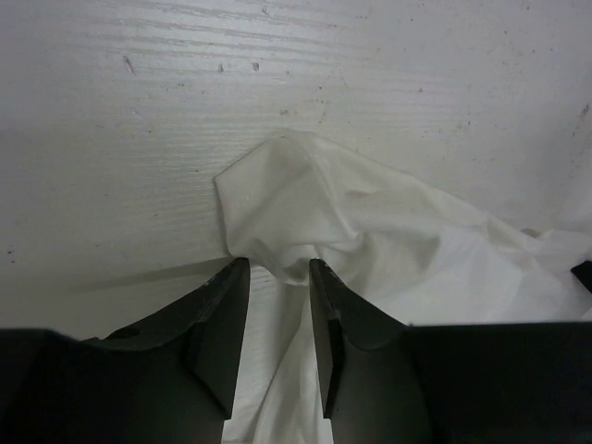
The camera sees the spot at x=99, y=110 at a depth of 4.4 inches.
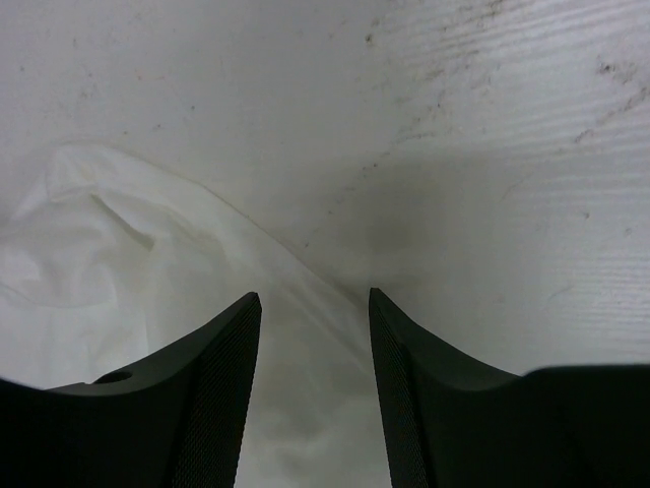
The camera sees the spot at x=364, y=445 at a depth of 6.9 inches.
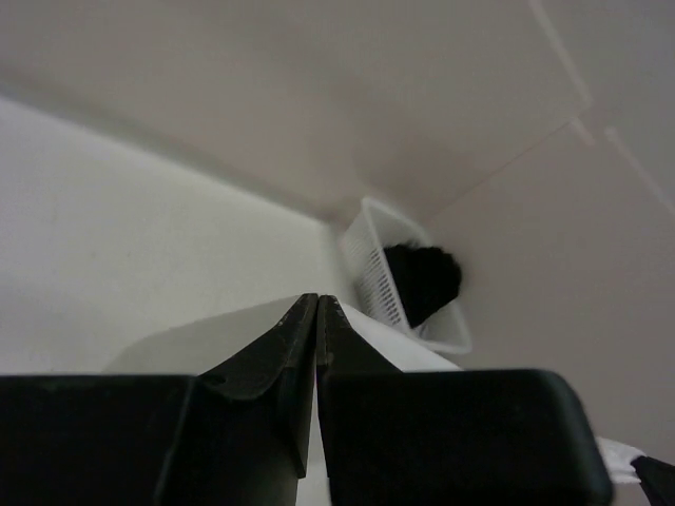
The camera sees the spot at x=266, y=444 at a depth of 2.2 inches.
